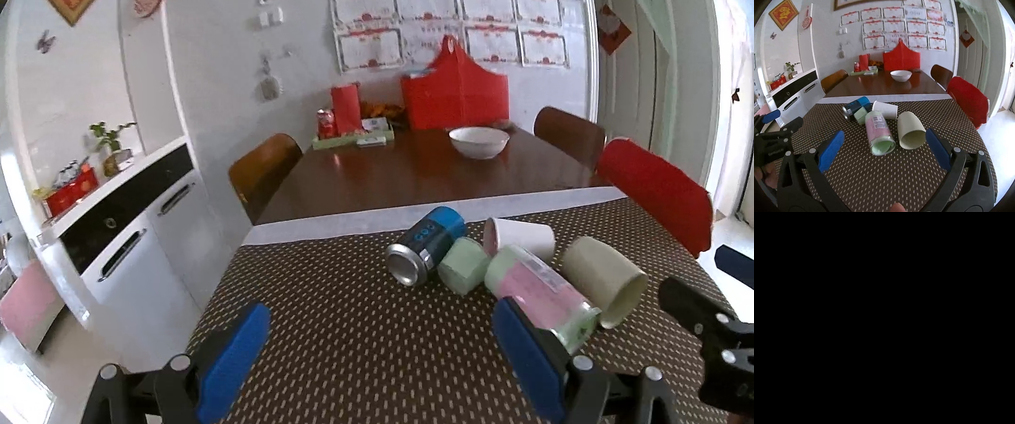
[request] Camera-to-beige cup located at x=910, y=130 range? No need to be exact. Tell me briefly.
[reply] It's roughly 0.23 m from the lens.
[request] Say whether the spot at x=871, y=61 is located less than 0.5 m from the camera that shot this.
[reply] no
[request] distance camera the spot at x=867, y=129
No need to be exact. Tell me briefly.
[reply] The camera is 0.28 m from the spot at x=867, y=129.
